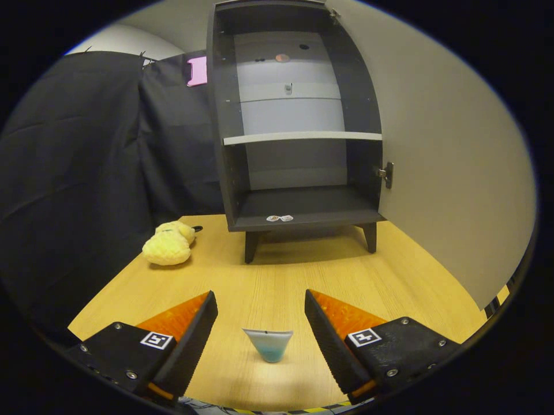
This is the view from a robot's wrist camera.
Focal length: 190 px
the yellow plush toy at (169, 244) camera range ... 39.3 centimeters.
the small dark cabinet at (301, 114) camera range ... 55.3 centimeters.
the surface at (334, 200) camera range ... 48.7 centimeters.
the wooden table at (270, 288) camera range ... 33.7 centimeters.
the metal hinge fitting at (385, 174) camera range ... 33.9 centimeters.
the surface at (290, 238) camera range ... 51.9 centimeters.
